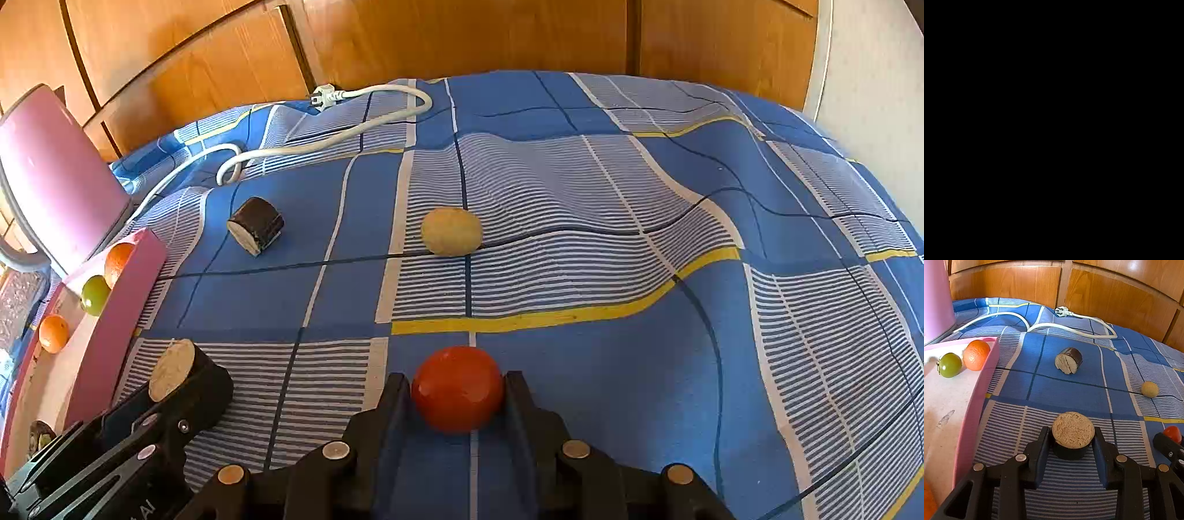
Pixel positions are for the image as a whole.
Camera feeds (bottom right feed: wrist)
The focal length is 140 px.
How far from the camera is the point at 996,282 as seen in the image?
0.986ft

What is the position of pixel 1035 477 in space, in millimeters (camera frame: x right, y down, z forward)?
(-11, 45, 64)

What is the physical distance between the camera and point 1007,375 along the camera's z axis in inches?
6.84

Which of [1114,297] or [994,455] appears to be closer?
[994,455]

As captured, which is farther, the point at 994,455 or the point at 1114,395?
the point at 1114,395

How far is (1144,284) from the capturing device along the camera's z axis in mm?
263

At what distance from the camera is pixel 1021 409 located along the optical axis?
142 mm

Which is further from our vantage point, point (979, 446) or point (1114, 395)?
point (1114, 395)

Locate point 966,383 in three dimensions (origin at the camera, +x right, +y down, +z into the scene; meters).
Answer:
(-0.107, -0.009, 0.150)

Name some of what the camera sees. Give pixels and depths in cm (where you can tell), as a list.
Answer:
- pink tray (983, 380): 13.1 cm
- green tomato (950, 365): 13.9 cm
- pink kettle (925, 298)
- dark-skinned eggplant chunk (1073, 430): 10.5 cm
- small potato (1149, 389): 17.0 cm

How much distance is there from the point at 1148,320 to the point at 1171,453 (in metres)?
0.424

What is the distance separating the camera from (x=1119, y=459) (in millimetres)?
69

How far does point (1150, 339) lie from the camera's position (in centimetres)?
34.0

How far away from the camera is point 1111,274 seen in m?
0.269

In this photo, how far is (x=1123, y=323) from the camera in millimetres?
368

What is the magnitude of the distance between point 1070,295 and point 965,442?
40.0 cm

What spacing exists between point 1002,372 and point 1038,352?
0.216 ft

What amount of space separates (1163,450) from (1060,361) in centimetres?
16.3
